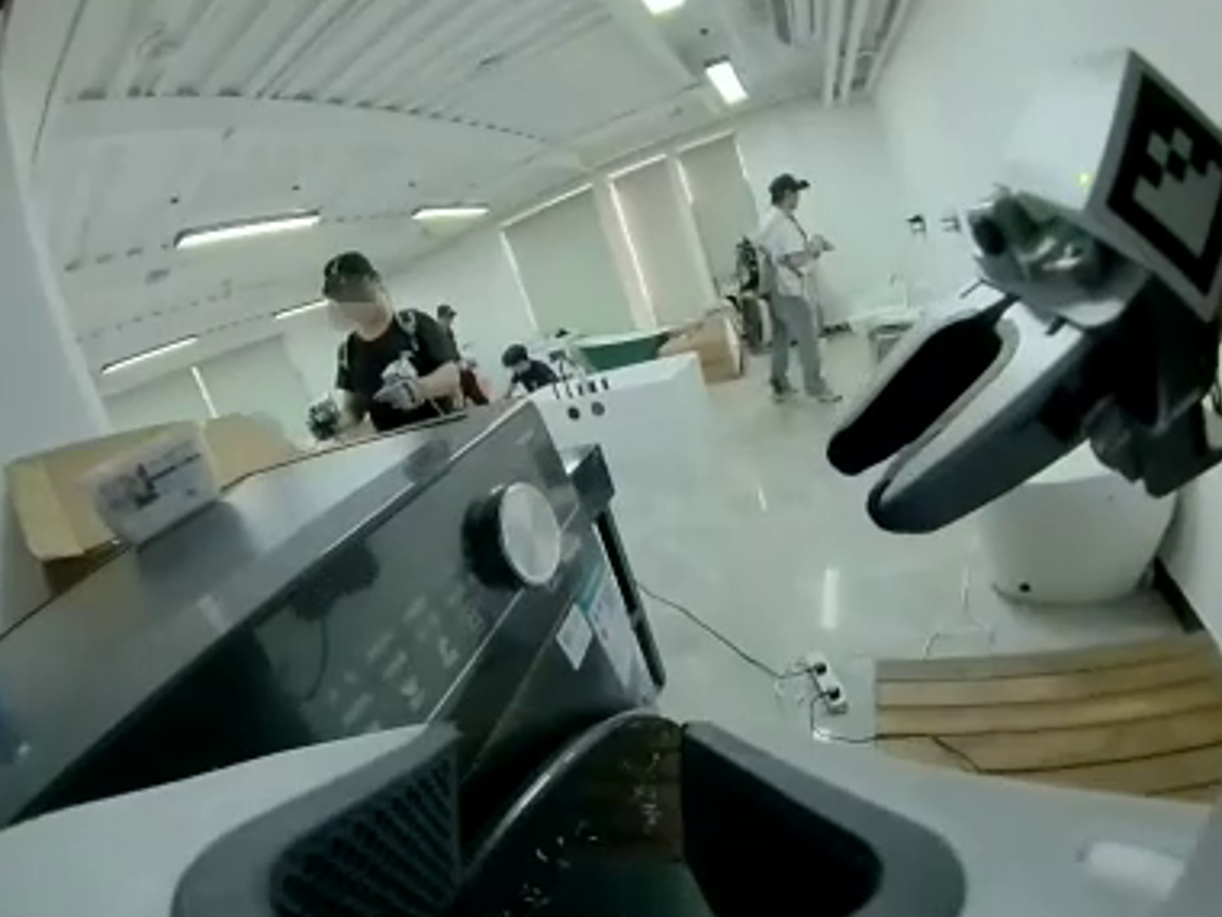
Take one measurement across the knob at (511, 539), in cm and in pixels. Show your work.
Actual size ~ 6.1 cm
Opposite edges: (506, 485), (517, 588)
Apparent size = sqrt((517 - 506)**2 + (588 - 485)**2) = 104 px
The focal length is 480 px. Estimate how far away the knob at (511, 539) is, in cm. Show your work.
Distance = focal length * actual size / apparent size = 480 * 6.1 / 104 = 28.2 cm
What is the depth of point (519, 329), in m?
5.574
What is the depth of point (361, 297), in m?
1.633
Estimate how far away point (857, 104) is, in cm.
376.6
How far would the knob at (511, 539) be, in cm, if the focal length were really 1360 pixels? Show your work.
Distance = focal length * actual size / apparent size = 1360 * 6.1 / 104 = 79.8 cm
